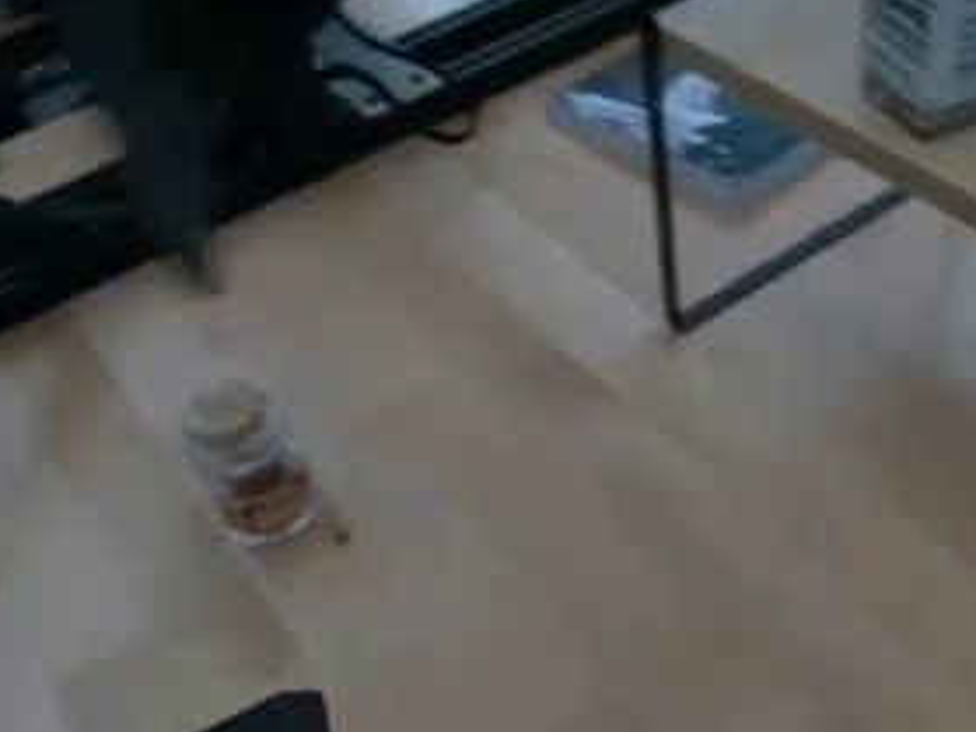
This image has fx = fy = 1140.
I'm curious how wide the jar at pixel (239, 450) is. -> roughly 1.4 in
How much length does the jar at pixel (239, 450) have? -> roughly 2.6 in
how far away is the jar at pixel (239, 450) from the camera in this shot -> roughly 17.2 in
